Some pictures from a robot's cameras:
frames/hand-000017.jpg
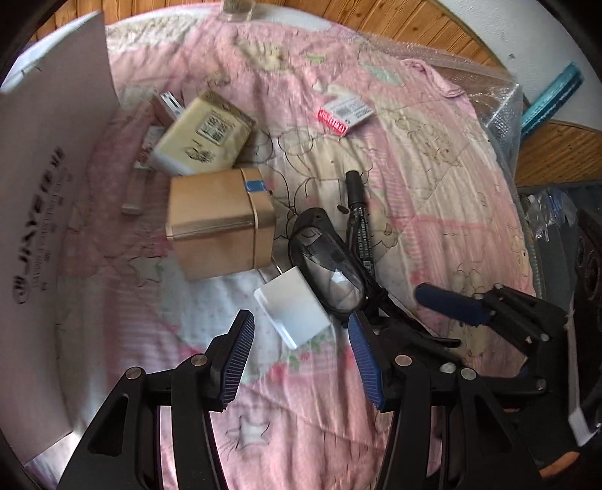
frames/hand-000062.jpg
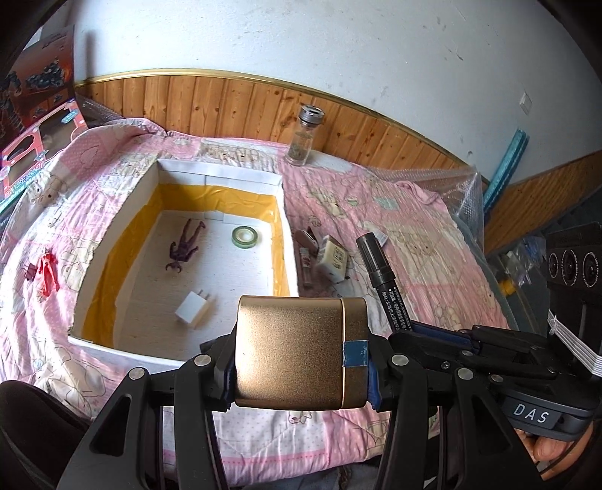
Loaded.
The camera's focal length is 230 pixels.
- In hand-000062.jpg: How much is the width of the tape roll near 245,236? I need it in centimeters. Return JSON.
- {"result_cm": 4.9}
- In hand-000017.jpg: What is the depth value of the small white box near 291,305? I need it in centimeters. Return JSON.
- {"result_cm": 13.4}
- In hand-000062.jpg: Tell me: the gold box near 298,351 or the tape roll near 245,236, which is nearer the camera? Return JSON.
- {"result": "gold box"}
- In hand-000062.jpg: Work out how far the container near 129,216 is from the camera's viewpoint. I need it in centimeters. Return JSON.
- {"result_cm": 25.1}
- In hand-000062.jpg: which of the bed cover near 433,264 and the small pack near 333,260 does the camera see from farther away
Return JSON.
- {"result": "bed cover"}
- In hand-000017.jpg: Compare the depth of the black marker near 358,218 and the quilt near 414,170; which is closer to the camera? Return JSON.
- {"result": "black marker"}
